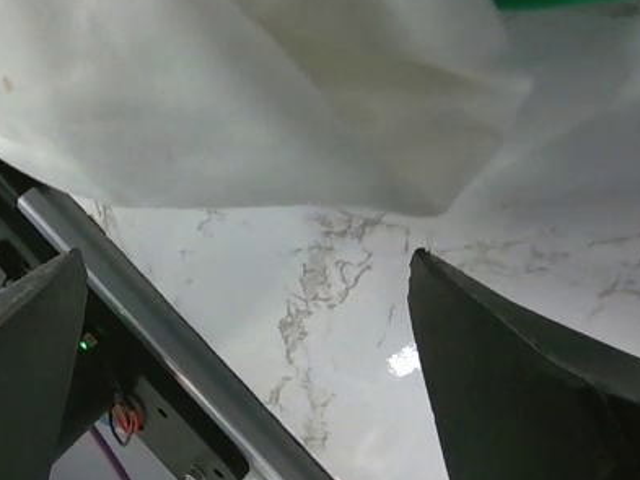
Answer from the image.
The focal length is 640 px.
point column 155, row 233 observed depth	9.5 inches
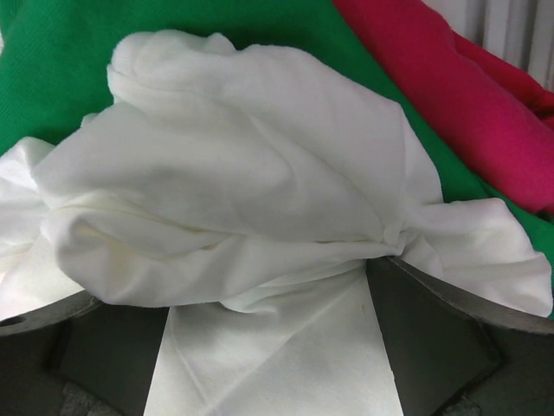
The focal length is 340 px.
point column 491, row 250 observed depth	4.8 inches
